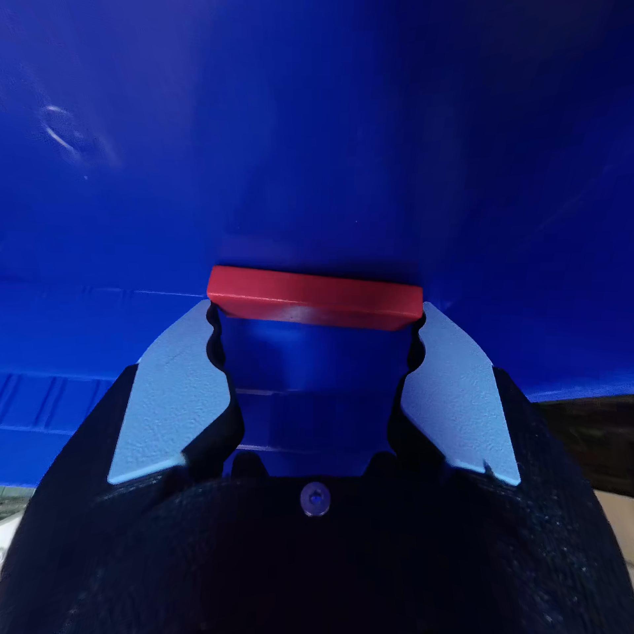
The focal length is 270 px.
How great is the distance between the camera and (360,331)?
139 millimetres

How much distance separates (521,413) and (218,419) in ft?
0.262

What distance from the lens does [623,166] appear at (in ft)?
0.202

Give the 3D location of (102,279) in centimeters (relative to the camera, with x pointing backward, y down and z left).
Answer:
(-13.5, -1.9, 10.9)

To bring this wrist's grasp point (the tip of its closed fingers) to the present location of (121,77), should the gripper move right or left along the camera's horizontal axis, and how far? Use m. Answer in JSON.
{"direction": "left", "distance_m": 0.039}

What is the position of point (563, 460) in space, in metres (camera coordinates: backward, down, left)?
(-0.060, 0.033, -0.056)

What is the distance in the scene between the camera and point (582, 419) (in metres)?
1.276

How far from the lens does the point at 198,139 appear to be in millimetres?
64

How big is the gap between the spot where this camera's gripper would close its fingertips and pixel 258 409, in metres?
0.063

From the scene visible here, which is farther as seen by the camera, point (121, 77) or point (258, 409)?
point (258, 409)

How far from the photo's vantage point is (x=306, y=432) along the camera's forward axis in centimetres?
13.0

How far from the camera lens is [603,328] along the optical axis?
68 mm

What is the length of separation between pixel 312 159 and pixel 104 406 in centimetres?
8.5

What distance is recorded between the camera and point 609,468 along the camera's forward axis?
1.128 m

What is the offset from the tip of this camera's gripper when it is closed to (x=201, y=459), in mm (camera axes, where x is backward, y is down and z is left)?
(79, 44, 28)

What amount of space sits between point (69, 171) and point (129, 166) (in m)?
0.019

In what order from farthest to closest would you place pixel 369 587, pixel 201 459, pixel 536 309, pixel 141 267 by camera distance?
pixel 141 267
pixel 536 309
pixel 201 459
pixel 369 587

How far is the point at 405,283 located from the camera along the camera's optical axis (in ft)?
0.389

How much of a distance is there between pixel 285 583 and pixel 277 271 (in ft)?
0.324

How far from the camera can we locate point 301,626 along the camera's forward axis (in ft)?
0.120

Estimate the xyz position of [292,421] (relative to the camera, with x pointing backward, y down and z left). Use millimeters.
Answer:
(-131, 51, 12)

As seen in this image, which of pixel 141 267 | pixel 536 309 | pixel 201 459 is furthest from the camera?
pixel 141 267

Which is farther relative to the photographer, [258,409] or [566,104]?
[258,409]

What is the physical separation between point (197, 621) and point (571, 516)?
67mm

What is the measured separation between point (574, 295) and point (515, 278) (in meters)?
0.021

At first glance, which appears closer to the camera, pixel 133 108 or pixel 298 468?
pixel 133 108

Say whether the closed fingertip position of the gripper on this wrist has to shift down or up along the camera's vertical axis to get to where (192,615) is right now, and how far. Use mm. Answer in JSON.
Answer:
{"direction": "down", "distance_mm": 51}
